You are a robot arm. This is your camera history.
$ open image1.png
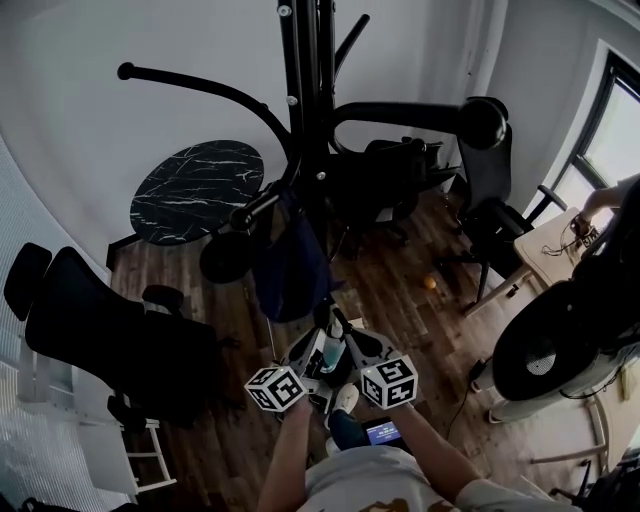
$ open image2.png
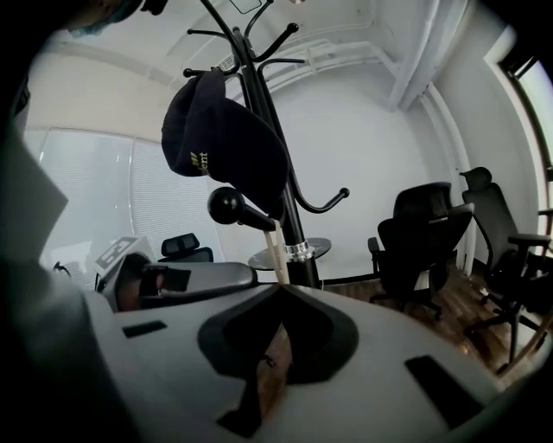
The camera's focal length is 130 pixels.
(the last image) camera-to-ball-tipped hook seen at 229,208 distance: 6.6cm
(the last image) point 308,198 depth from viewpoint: 154.8cm
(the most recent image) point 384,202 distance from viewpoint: 122.0cm
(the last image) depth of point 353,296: 123.1cm
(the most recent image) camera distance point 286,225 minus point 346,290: -117.6cm
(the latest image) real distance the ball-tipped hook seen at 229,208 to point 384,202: 167.7cm
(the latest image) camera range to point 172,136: 12.6cm
